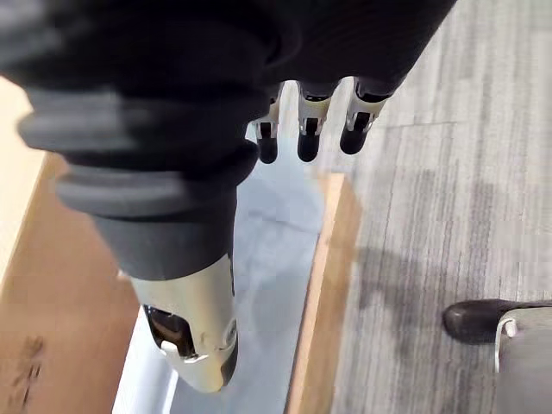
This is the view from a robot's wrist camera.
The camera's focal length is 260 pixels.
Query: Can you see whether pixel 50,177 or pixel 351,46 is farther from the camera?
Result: pixel 50,177
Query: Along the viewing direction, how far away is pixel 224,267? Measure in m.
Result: approximately 0.073 m
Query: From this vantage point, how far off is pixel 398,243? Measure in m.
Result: approximately 0.549 m
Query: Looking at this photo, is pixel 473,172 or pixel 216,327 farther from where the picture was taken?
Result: pixel 473,172
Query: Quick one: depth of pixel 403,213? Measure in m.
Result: approximately 0.557 m
